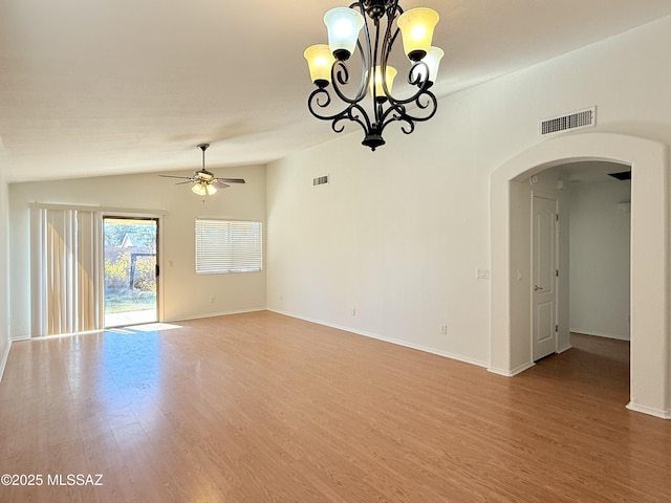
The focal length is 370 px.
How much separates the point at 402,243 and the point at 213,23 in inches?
153

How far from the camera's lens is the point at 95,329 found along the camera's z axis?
6645 millimetres

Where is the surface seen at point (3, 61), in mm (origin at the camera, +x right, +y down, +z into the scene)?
(-1956, -1122, 2176)

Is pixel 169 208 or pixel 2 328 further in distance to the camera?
pixel 169 208

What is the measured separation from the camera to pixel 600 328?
6207 millimetres

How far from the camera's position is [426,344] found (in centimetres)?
519

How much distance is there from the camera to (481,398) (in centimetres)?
356

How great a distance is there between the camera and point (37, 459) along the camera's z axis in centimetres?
256

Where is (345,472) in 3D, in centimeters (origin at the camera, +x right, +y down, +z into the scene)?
(7, 144, 241)

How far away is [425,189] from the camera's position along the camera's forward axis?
5.18 m

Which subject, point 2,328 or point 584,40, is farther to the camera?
point 2,328

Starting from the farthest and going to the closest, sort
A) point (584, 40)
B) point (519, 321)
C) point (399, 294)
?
point (399, 294) > point (519, 321) > point (584, 40)

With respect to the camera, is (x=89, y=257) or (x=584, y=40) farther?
(x=89, y=257)

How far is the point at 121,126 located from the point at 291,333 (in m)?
4.01

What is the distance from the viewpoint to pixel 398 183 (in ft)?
18.2

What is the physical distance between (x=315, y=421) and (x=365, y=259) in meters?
3.40

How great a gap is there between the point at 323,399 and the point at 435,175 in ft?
10.6

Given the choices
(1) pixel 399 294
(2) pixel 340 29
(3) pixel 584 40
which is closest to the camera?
(2) pixel 340 29

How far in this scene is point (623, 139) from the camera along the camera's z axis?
3.30 meters

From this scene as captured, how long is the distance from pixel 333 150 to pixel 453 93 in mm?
2539

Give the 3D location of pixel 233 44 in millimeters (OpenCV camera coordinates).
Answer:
(-726, -1470, 2621)

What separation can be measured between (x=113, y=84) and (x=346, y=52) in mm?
1901

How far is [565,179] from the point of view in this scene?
522 cm
